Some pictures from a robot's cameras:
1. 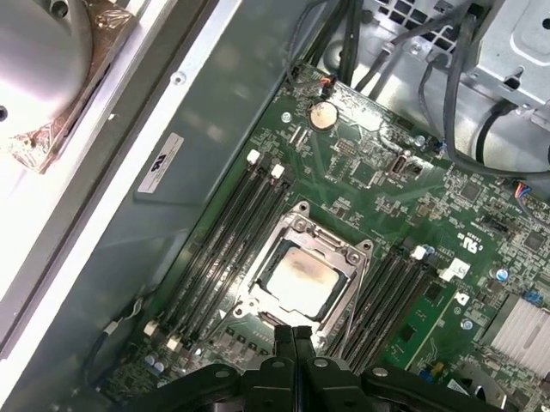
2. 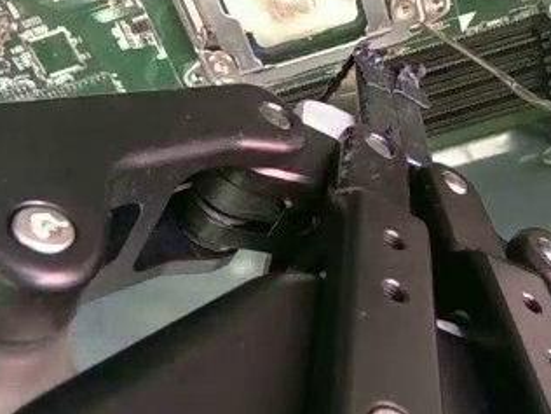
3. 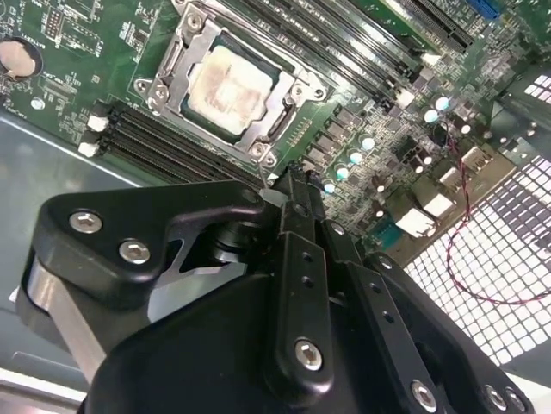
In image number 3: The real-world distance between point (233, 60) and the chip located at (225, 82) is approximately 1.3 centimeters.
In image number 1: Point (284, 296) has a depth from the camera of 25.1 centimeters.
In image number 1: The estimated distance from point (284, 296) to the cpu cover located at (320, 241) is 4.8 centimeters.
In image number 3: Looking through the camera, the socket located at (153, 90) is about 20.6 centimeters away.
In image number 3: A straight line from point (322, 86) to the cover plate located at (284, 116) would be 2.9 centimeters long.
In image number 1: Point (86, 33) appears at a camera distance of 27.7 centimeters.
